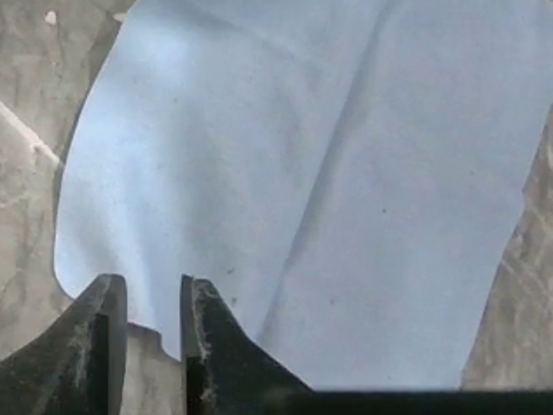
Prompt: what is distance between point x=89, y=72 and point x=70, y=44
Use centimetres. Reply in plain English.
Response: From point x=89, y=72 to point x=70, y=44 it is 0.8 cm.

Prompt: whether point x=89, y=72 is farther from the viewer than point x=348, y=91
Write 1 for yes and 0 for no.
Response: 0

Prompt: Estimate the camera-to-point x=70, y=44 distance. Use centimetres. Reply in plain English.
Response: The camera is separated from point x=70, y=44 by 17.4 cm.

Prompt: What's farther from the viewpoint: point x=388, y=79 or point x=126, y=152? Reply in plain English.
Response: In terms of distance to the camera, between point x=388, y=79 and point x=126, y=152 the larger belongs to point x=388, y=79.

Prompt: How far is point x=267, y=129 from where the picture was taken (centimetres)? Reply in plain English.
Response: Looking through the camera, point x=267, y=129 is about 19.9 cm away.

